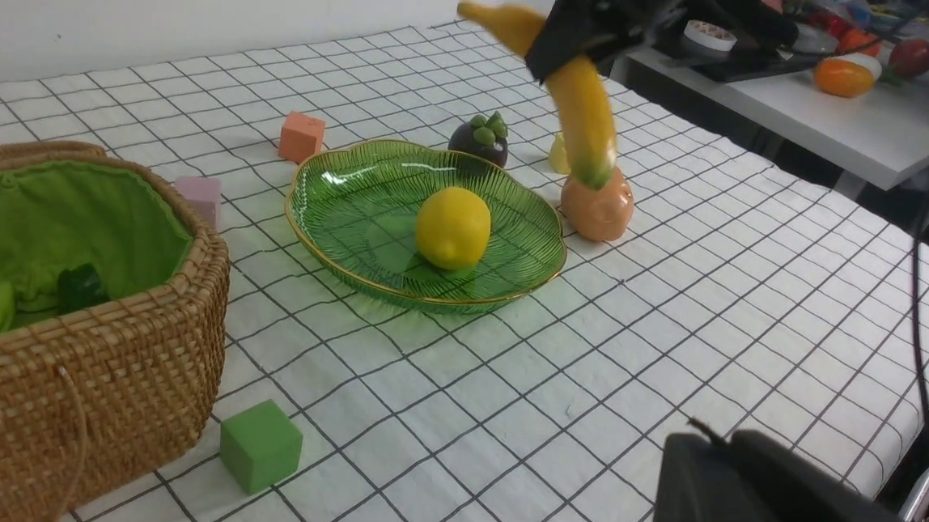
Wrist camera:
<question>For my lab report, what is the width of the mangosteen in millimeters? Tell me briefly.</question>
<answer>About 53 mm, judging by the image.</answer>
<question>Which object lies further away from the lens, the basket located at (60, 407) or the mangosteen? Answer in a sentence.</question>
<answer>It would be the mangosteen.</answer>
